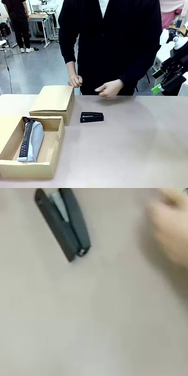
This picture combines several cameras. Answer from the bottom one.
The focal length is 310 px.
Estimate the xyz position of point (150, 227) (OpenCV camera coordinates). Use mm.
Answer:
(97, -92, 525)

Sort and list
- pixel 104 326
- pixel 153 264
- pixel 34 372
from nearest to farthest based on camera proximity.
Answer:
pixel 34 372, pixel 104 326, pixel 153 264

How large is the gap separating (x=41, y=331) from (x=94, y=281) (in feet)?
0.36

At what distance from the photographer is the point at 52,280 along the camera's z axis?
454 millimetres

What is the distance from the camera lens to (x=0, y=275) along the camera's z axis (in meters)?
0.44

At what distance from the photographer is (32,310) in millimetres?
433

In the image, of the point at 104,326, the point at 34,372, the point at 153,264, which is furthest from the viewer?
the point at 153,264

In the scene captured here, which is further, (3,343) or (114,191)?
(114,191)

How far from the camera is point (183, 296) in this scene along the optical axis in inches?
19.61

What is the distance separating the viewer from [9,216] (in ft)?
1.55

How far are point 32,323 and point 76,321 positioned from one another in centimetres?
6.2

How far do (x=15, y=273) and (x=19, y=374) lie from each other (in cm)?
14.5

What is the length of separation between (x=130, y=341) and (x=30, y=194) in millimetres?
278

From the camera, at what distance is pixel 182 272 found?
20.15 inches

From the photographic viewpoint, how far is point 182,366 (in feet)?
1.51

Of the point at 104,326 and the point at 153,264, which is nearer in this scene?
the point at 104,326

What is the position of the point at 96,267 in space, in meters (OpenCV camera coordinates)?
(0.005, -0.022, 0.477)

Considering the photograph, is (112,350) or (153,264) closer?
(112,350)

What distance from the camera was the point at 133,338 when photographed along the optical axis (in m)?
0.46

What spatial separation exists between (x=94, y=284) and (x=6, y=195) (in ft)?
0.66

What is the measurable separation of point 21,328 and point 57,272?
0.321 feet

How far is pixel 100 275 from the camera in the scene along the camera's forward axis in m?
0.47

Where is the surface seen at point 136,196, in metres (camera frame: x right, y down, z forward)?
(0.078, -0.150, 0.540)
